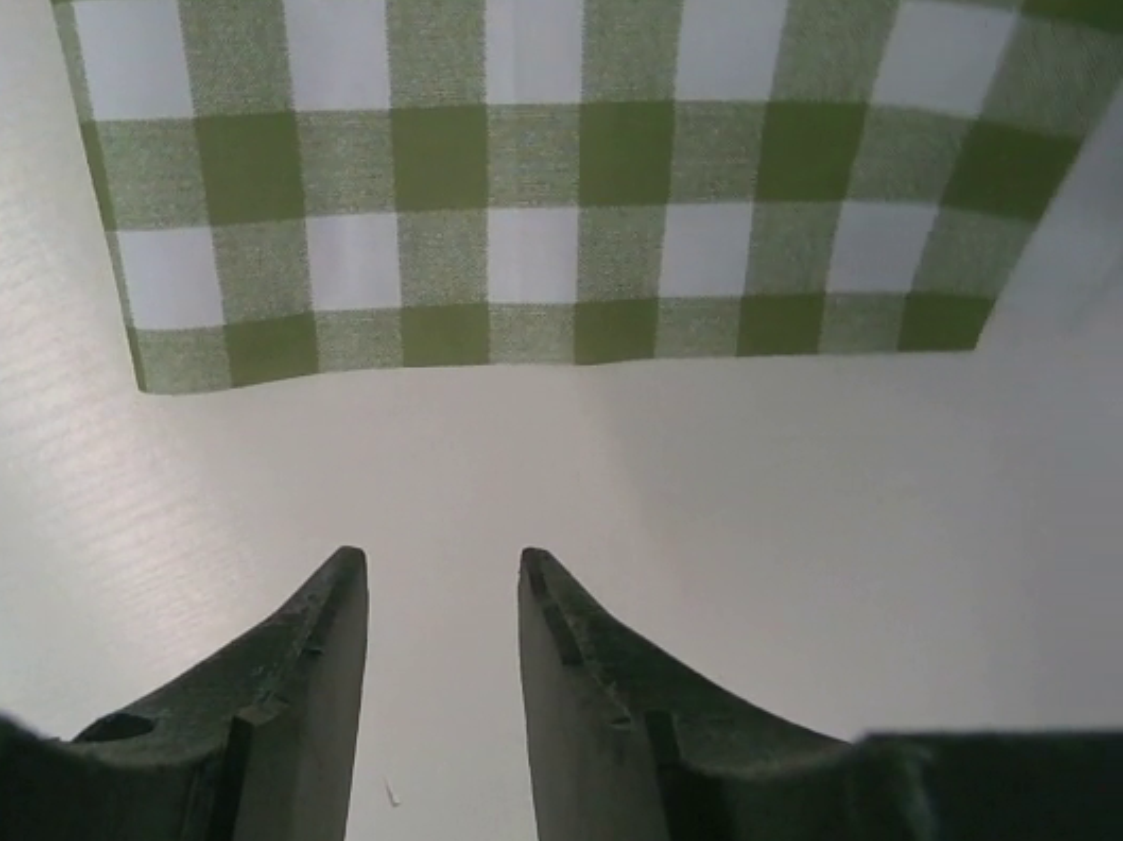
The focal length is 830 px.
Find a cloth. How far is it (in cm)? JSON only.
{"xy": [366, 162], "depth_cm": 21.4}
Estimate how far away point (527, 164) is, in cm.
21.6
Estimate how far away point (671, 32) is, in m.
0.204
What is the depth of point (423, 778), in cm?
27.9
